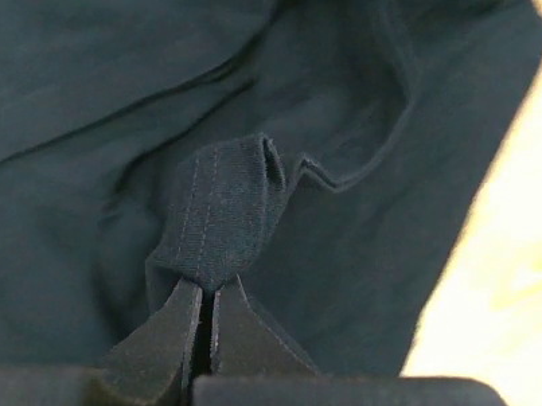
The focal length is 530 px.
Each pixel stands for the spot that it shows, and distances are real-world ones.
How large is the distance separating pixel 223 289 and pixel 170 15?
17.1 centimetres

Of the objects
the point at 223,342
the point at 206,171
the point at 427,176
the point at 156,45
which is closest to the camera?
the point at 223,342

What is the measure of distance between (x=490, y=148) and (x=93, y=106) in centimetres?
20.3

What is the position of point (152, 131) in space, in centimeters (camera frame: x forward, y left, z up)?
(23.8, 5.4, 3.3)

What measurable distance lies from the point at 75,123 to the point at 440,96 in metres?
0.182

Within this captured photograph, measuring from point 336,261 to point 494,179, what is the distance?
0.105 m

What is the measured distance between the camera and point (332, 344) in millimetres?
251

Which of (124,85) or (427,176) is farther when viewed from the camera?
(427,176)

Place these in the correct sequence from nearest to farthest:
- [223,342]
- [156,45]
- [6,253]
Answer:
[223,342] < [6,253] < [156,45]

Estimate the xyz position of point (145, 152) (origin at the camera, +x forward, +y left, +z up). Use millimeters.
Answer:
(237, 57, 23)

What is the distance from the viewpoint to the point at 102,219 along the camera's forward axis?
22.9 cm

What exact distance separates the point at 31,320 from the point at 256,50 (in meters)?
0.160

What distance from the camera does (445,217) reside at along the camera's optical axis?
275mm

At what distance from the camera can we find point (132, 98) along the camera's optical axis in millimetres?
235

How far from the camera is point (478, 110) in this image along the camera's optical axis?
0.284 m

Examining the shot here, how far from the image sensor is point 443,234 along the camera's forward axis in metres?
0.274

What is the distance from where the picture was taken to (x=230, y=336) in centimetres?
9.2

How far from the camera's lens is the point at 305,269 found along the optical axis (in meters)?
0.251

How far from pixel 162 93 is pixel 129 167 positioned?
3.7cm

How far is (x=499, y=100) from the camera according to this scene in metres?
0.288

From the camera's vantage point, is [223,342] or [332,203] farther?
[332,203]

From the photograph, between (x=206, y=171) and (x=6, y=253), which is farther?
(x=6, y=253)

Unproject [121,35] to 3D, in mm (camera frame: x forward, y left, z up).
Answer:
(242, 70, 78)
